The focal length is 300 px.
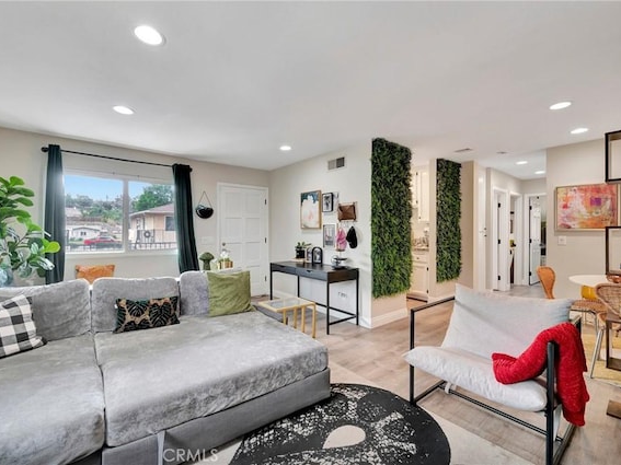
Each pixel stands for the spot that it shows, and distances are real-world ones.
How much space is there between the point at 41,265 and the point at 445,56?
4370 mm

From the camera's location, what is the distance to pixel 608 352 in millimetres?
2080

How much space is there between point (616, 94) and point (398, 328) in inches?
124

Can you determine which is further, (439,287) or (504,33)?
(439,287)

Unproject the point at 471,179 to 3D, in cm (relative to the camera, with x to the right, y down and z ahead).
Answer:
(290, -95, 546)

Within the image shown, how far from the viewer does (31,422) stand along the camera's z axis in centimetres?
130

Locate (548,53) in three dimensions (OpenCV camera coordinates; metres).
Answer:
(1.58, -1.20, 2.02)

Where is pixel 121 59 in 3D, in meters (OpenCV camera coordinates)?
(-1.32, -1.20, 2.04)

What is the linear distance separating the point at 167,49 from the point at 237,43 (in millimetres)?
485

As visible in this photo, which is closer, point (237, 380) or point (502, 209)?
point (237, 380)

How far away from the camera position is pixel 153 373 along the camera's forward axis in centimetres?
172

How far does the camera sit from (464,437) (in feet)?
6.20

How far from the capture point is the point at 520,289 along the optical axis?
21.3ft

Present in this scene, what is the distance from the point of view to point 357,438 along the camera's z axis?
1834 mm

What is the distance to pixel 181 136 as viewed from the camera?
12.3 ft

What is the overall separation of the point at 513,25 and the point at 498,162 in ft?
13.9

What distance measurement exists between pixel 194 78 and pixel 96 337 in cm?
218

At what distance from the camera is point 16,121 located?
320cm

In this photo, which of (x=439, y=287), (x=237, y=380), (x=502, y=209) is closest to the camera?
(x=237, y=380)

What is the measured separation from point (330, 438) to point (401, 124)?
119 inches

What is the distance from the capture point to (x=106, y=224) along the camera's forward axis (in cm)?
423

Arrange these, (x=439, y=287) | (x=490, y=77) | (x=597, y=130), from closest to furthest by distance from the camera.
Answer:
(x=490, y=77)
(x=597, y=130)
(x=439, y=287)

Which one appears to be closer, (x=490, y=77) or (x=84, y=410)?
(x=84, y=410)
